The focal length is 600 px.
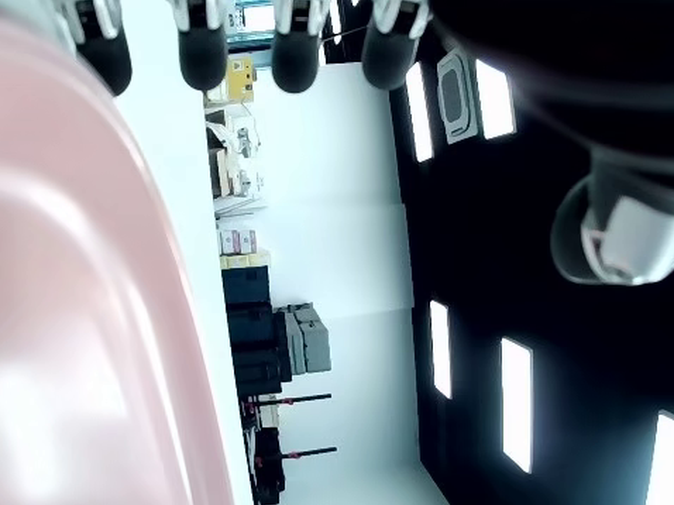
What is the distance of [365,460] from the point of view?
3926mm

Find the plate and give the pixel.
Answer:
[19, 343]

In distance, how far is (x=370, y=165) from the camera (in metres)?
3.70

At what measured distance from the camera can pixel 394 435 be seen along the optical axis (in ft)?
12.98

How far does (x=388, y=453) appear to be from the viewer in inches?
156.20

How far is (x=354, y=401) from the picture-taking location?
3.84 metres

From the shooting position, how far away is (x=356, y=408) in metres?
3.85
